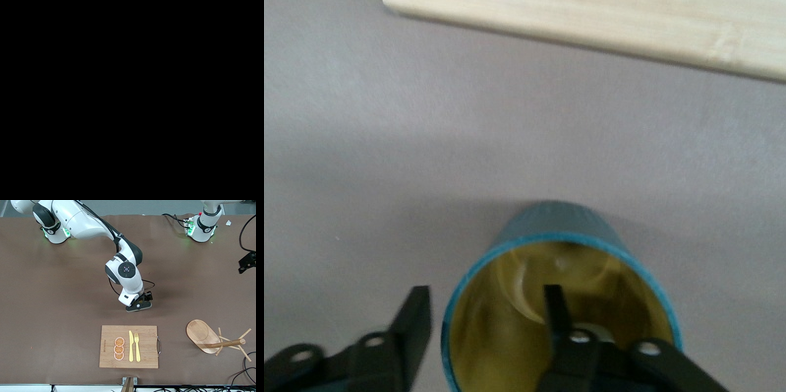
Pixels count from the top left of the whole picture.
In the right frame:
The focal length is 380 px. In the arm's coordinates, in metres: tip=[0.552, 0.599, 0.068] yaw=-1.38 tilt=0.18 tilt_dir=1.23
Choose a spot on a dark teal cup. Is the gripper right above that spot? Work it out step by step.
Dark teal cup: at (561, 219)
Going straight down, the gripper lands at: (502, 274)
Gap right in the picture ≈ 0.032 m
Gap up in the picture ≈ 0.035 m
Picture right, in the arm's axes = (cos(yaw), sin(yaw)) = (cos(-1.38), sin(-1.38)) = (0.190, -0.982)
Picture up, in the arm's axes = (-sin(yaw), cos(yaw)) = (0.982, 0.190)
Move = gap right * picture right + gap up * picture up = 0.032 * (0.190, -0.982) + 0.035 * (0.982, 0.190) = (0.040, -0.025) m
New position = tip + move = (0.552, 0.599) + (0.040, -0.025) = (0.592, 0.574) m
Distance to move = sqrt(0.040^2 + (-0.025)^2) = 0.047 m
Lined up (within 0.02 m)? 0.047 >= 0.02, so no
